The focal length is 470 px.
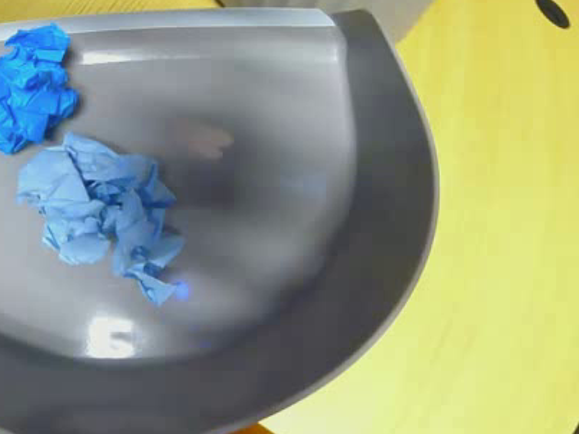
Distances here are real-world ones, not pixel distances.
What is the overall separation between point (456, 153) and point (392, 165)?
18.0 cm

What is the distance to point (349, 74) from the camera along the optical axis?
167mm

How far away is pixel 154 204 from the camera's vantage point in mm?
144

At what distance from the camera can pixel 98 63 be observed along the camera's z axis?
5.97 inches

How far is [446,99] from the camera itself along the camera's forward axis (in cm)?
31.4

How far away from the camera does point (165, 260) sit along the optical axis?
0.141 m

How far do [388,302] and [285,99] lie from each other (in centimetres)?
8.7

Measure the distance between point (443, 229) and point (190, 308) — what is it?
7.64 inches

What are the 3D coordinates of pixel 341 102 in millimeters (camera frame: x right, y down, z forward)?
(21, -46, 165)

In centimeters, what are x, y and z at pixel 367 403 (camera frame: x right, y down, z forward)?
(5.4, 11.6, 24.2)

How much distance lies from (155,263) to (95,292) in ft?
0.073

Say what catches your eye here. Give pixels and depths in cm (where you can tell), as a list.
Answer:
- yellow round table [527,233]
- grey dustpan [326,233]: 15.4 cm

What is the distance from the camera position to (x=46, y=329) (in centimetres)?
12.7

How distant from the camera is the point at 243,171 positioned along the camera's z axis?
0.506ft

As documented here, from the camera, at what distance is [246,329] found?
141 millimetres
